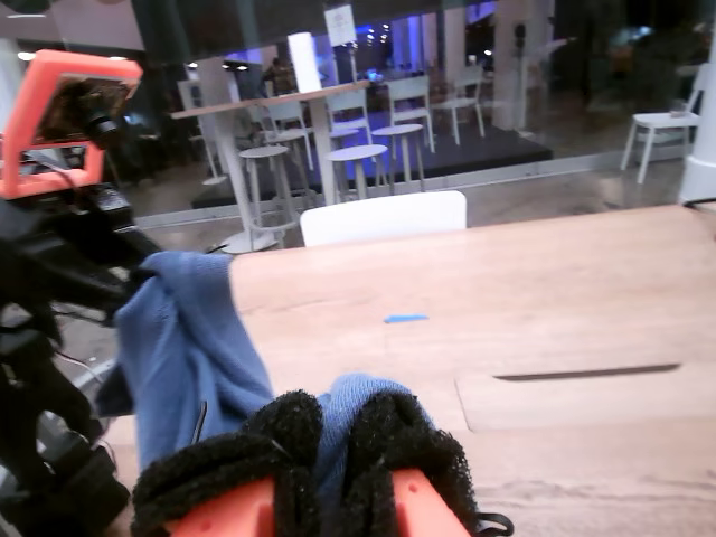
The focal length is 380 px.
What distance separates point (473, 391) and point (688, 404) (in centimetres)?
22.2

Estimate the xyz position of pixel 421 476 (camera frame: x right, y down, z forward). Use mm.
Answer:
(20, 45, 82)

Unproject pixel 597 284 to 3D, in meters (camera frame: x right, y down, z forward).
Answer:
(0.453, 0.029, 0.636)

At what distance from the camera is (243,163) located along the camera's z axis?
2.835 metres

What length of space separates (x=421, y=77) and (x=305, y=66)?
1535 mm

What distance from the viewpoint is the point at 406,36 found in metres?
2.990

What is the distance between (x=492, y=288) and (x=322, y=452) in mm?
663

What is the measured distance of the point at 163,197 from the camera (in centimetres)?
359.7

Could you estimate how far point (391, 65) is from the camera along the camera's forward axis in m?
3.094

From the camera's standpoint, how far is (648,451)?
0.368 m

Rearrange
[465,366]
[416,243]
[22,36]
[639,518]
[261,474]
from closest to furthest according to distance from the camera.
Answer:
[261,474] → [639,518] → [465,366] → [416,243] → [22,36]

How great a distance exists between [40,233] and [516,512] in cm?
42.2

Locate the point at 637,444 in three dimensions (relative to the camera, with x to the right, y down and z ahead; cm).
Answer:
(31.2, 17.8, 37.8)

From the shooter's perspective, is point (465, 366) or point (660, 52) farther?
point (660, 52)

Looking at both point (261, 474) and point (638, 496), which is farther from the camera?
point (638, 496)

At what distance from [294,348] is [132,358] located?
17.94 inches

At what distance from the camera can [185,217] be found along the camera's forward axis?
3.643 m

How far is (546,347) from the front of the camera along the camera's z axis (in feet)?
1.726

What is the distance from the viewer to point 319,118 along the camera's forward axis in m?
2.237

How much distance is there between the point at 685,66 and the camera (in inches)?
115.50

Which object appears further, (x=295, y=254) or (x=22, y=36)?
(x=22, y=36)

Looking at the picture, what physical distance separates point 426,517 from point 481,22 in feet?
12.020

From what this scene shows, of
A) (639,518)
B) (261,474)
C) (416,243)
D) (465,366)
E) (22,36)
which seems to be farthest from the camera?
(22,36)
